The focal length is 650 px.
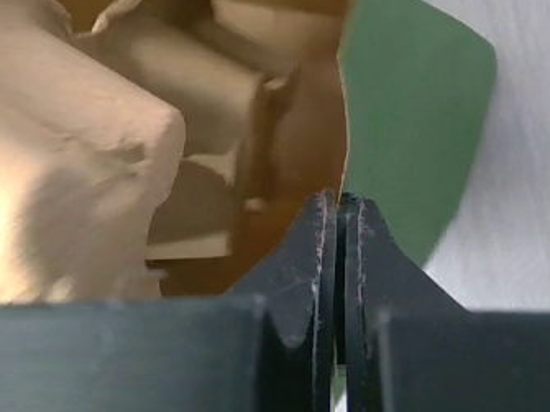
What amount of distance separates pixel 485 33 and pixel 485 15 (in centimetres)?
1.2

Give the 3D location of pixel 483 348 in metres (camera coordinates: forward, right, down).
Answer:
(0.033, 0.011, 0.007)

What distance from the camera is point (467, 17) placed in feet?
1.327

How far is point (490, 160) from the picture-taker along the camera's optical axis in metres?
0.409

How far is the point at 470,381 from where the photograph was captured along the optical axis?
0.032 metres

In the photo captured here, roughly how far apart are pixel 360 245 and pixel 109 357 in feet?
0.256

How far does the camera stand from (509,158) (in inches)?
15.98

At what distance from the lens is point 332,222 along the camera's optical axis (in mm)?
124

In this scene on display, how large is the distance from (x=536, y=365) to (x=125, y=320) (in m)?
0.022

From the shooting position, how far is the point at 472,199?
1.357ft

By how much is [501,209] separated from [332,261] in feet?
1.105

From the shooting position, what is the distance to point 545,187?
402 mm

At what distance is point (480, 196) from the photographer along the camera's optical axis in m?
0.412

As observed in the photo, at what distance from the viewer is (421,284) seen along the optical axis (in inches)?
3.61

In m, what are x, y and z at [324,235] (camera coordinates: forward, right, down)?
(0.115, 0.009, 0.005)

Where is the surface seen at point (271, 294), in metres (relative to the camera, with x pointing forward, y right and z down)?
(0.090, 0.000, 0.012)
